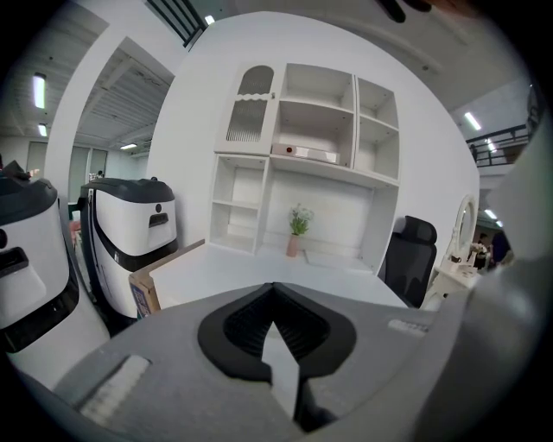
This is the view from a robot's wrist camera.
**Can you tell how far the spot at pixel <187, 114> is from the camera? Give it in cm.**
86.2 centimeters

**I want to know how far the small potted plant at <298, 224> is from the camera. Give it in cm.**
71.6 centimeters

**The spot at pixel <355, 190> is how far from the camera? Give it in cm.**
79.3 centimeters

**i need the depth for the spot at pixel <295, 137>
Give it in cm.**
79.0 centimeters

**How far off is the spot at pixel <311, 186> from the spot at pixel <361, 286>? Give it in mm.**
644 millimeters

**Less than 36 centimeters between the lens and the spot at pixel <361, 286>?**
nope

